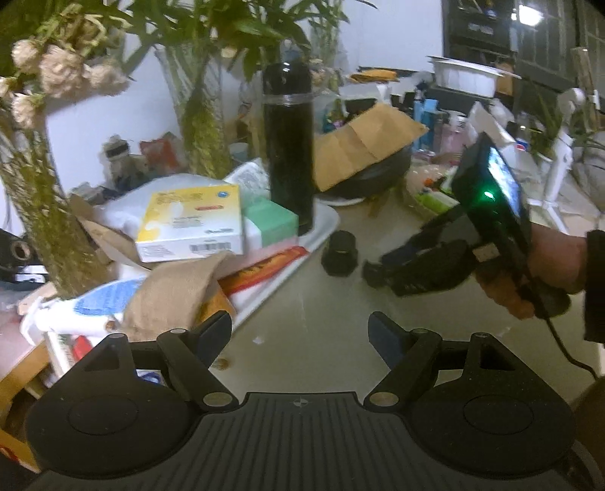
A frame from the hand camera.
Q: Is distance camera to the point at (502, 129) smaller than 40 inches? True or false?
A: true
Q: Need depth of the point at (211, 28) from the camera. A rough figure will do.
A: 11 inches
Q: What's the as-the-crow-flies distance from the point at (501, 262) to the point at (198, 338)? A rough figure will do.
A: 9 inches
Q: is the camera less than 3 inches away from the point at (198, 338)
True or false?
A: false
